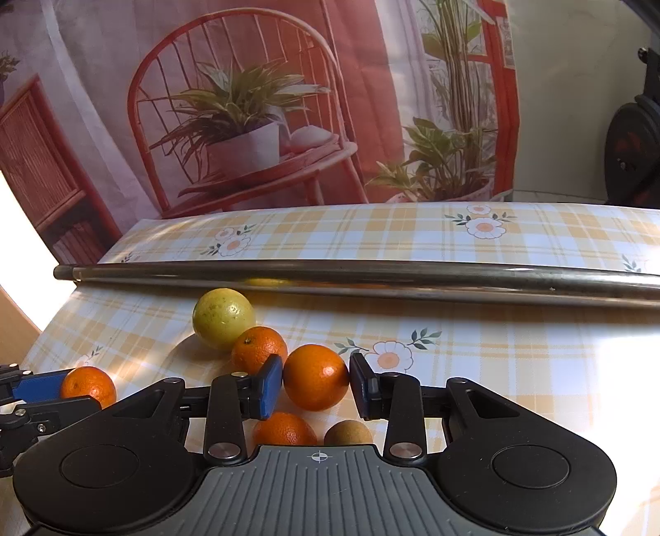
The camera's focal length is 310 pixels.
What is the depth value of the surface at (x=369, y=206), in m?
Maybe 0.338 m.
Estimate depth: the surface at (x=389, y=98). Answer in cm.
Roughly 54.3 cm.
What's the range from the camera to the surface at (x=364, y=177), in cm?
It's about 64.8 cm away.
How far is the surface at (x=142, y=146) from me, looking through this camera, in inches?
Estimated at 18.7 in.
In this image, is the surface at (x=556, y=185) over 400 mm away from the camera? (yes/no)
Yes.
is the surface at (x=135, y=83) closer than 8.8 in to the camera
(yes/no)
No.
